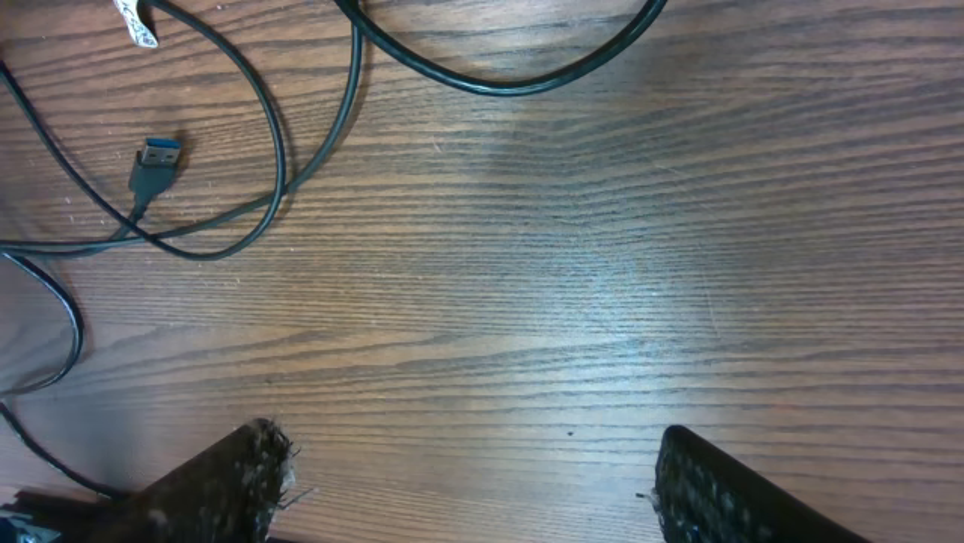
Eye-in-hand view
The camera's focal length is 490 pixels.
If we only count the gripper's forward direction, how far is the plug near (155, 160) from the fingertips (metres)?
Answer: 0.140
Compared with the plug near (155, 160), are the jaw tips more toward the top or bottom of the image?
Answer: bottom
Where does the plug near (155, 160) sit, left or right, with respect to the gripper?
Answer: left
